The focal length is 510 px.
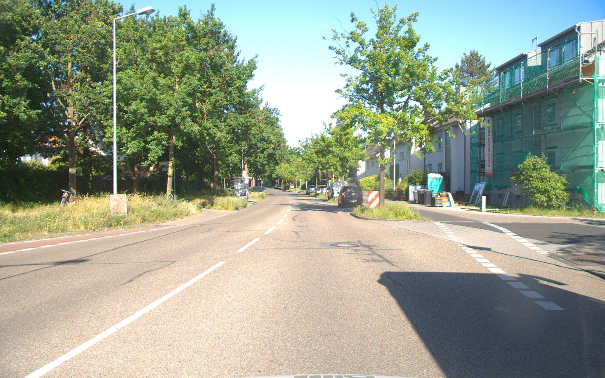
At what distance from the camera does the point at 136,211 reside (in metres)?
22.4

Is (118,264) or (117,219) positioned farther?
(117,219)

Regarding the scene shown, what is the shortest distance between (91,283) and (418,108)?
19342 mm

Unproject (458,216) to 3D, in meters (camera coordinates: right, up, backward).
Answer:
(6.91, -1.32, -23.31)

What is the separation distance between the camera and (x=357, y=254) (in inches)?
446

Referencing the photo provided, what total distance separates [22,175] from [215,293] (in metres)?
32.4

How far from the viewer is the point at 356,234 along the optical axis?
53.1 ft

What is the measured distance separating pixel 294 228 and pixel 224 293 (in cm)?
1116

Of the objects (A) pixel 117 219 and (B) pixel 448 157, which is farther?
(B) pixel 448 157

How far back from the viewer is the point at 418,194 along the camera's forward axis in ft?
129

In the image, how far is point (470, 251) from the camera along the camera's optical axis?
12.3 m

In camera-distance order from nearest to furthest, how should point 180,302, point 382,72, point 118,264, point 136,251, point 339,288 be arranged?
point 180,302 → point 339,288 → point 118,264 → point 136,251 → point 382,72

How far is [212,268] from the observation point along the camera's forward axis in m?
9.50

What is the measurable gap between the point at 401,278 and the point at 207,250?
5217 millimetres

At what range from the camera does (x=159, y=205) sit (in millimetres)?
25884

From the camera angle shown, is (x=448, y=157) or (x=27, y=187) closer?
(x=27, y=187)

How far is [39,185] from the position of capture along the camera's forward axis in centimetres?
3580

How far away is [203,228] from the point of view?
18.9m

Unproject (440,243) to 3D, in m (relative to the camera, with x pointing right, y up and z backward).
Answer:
(3.61, -1.50, -13.78)

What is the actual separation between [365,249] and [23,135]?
21.9 m

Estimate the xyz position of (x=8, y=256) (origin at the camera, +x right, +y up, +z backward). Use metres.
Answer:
(-6.96, -1.57, -11.84)

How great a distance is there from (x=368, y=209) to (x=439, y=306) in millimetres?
18364

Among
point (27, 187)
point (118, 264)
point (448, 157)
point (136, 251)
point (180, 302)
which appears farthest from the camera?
point (448, 157)
